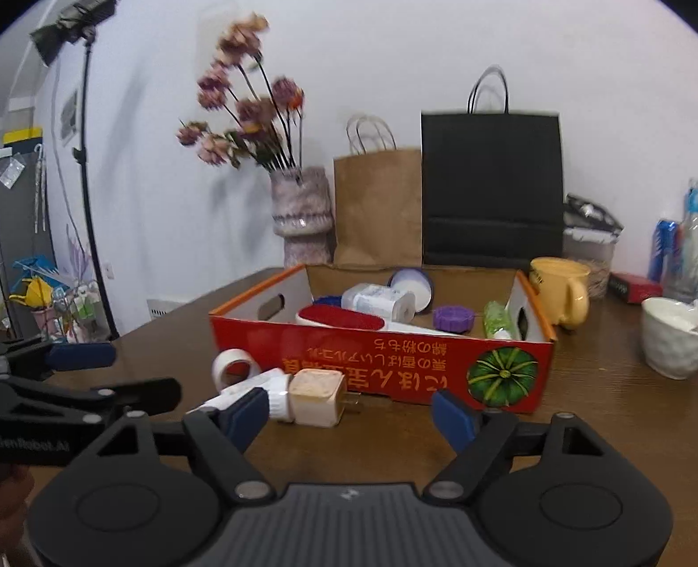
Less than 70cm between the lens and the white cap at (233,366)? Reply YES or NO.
YES
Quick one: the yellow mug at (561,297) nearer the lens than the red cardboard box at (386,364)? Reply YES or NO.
NO
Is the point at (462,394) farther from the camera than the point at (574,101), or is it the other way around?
The point at (574,101)
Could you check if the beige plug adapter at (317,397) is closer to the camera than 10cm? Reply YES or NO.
NO
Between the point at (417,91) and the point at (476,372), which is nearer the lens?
The point at (476,372)
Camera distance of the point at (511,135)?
46.6cm
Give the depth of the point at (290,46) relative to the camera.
67.7cm
